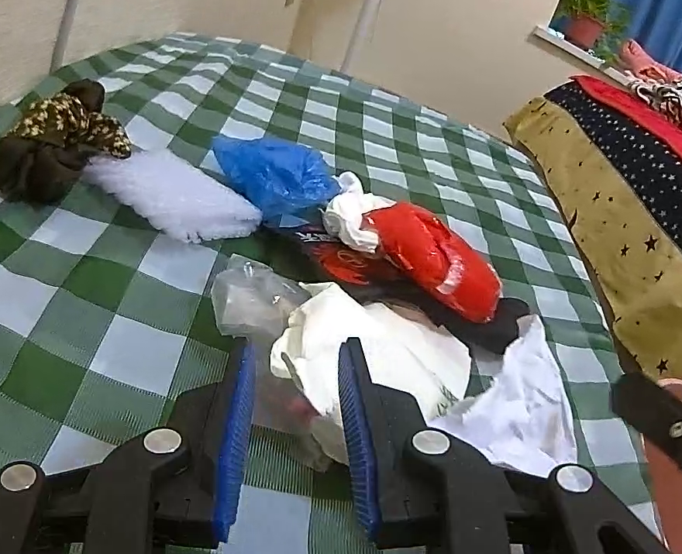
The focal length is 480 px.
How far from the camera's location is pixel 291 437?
0.18 metres

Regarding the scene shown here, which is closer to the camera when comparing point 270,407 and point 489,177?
point 270,407

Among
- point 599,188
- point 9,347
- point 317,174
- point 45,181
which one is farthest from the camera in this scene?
point 599,188

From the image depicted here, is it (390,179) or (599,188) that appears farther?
(599,188)

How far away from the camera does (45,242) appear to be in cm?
19.7

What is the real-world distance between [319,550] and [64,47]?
386 millimetres

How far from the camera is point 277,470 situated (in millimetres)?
167

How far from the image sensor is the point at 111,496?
0.208 feet

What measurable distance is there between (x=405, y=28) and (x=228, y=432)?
5.077ft

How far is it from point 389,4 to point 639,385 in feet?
4.85

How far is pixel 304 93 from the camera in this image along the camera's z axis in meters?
0.47

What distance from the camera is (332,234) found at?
0.24 m

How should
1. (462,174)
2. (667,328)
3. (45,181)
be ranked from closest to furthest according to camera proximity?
(45,181), (462,174), (667,328)

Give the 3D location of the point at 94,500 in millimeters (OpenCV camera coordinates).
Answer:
(-38, 36, 62)

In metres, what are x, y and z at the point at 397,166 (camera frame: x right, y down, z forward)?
(0.051, -0.096, 0.412)

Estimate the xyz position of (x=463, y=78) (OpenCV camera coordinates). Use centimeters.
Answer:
(42.1, -65.4, 147.1)

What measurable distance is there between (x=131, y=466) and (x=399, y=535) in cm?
4.6

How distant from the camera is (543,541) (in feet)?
0.22

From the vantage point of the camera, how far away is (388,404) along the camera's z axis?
9.8 cm

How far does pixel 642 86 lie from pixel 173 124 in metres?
1.00

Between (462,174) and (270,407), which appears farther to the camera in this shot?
(462,174)

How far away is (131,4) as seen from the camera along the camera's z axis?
0.39 meters

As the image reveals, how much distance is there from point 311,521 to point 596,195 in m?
0.79
